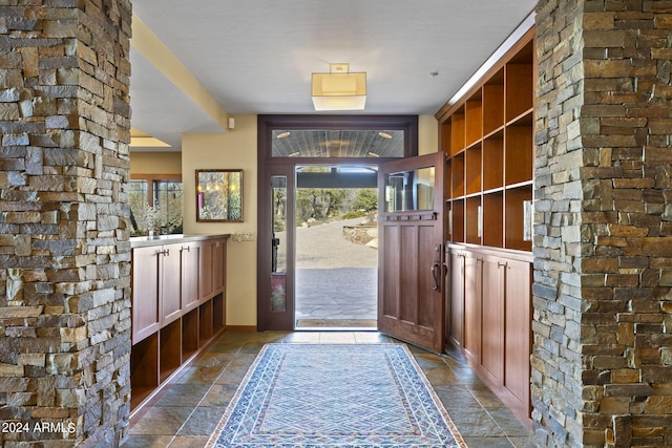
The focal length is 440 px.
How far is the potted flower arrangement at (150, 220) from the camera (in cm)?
400.0
